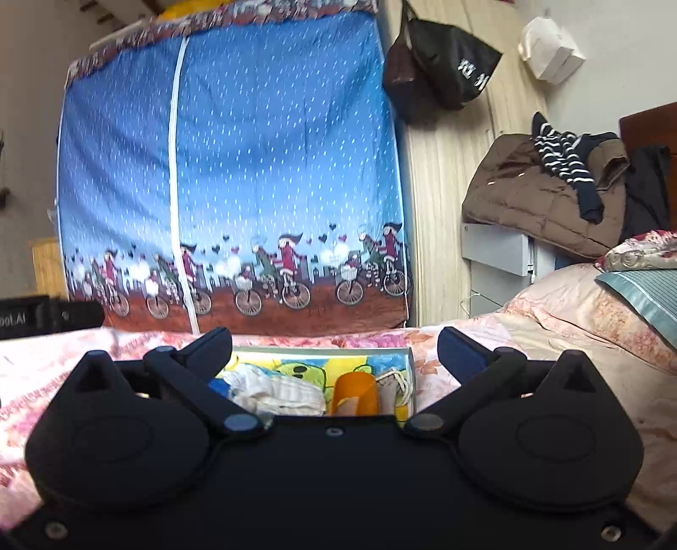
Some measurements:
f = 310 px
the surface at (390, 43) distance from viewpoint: 40.0 inches.
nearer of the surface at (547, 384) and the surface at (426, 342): The surface at (547, 384).
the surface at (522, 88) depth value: 42.5 inches.
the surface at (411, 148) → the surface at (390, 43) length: 17.9 inches.
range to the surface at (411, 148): 43.9 inches.
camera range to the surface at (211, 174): 41.9 inches.
